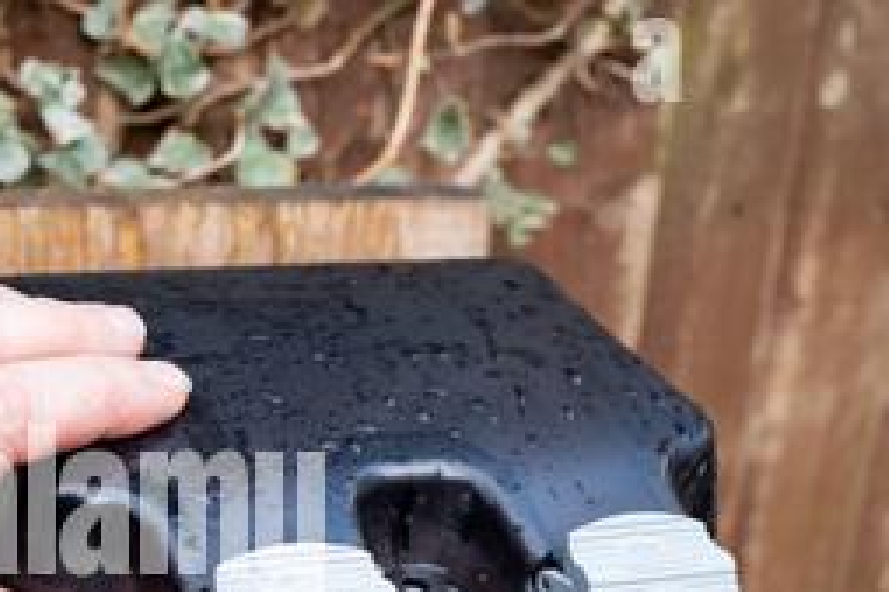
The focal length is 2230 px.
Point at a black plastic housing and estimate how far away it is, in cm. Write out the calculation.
Position in the image: (400, 429)
Edge pixels: (15, 281), (708, 436)
Size in the image = √((708 - 15)² + (436 - 281)²) = 710 px
Actual size ≈ 14.7 cm
Depth = focal length · actual size / size in the image = 2230 · 14.7 / 710 = 46.2 cm
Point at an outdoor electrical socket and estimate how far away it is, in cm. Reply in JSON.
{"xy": [334, 534], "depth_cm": 42.8}
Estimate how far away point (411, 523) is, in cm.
44.5
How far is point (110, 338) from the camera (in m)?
0.457
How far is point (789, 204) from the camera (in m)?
0.777
